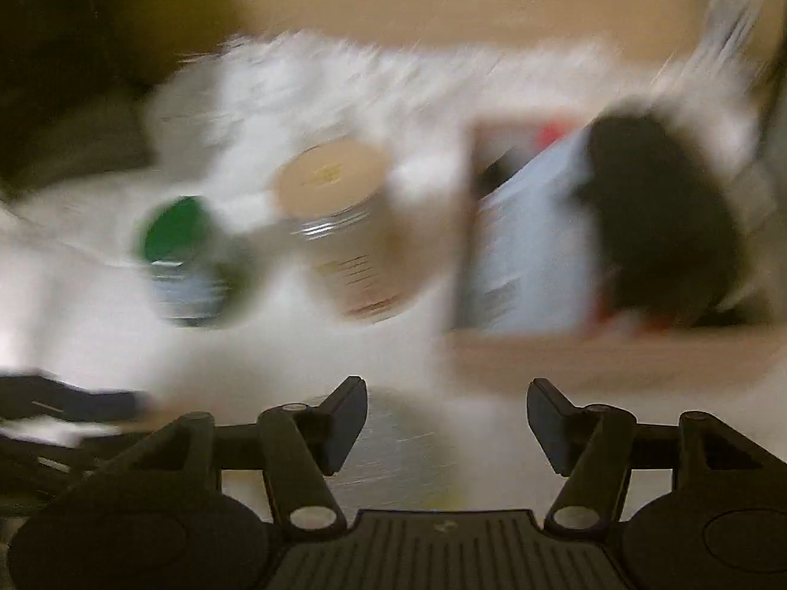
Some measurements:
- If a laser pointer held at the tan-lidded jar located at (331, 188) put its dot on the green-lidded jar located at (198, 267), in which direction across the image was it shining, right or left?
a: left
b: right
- a
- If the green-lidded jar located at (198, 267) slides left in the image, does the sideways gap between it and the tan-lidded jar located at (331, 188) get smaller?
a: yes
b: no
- b
